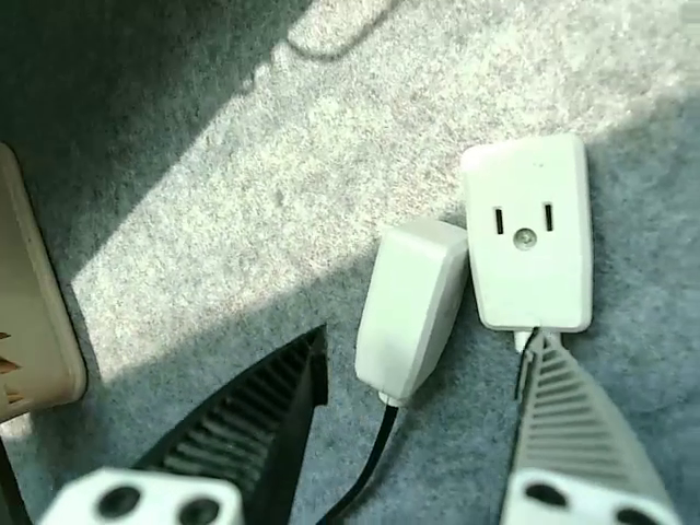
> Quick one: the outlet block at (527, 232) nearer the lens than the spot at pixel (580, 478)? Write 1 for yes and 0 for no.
0
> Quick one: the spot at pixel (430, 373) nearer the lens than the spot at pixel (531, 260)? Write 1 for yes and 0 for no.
0
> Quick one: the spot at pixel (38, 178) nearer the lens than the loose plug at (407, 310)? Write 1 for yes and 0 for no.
0
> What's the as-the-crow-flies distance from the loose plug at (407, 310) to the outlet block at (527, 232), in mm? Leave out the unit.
39
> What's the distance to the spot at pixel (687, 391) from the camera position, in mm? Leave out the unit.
132
